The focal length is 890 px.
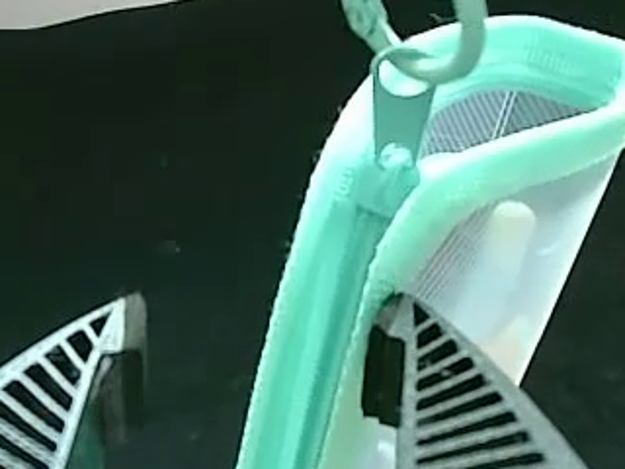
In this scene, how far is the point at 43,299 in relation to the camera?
48.8cm

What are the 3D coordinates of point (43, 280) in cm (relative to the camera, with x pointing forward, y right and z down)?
(48.9, -15.0, 2.6)

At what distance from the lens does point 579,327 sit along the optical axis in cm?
39.4

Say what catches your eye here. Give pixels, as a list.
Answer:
- pouch [475, 225]

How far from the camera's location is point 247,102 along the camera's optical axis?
53.0 centimetres

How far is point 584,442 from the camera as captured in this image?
360 millimetres

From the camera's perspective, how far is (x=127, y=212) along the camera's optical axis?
0.514 metres

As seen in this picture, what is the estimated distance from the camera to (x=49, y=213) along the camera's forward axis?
495 millimetres

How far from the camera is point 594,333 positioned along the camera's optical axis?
38.9cm

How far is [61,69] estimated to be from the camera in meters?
0.491
